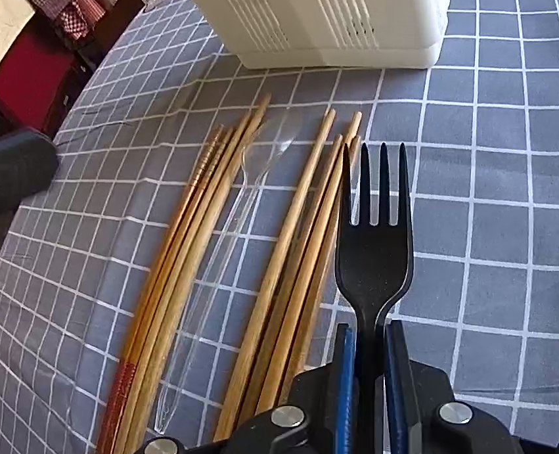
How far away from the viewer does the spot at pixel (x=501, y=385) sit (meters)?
0.124 meters.
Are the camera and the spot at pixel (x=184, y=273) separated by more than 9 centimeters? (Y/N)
Y.
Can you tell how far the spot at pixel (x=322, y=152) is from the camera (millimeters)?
203 millimeters.
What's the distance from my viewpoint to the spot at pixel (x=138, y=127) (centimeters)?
29.2 centimeters.
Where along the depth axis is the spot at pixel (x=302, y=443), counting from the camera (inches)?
3.0 inches.
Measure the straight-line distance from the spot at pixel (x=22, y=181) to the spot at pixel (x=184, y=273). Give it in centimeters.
11.4 centimeters.
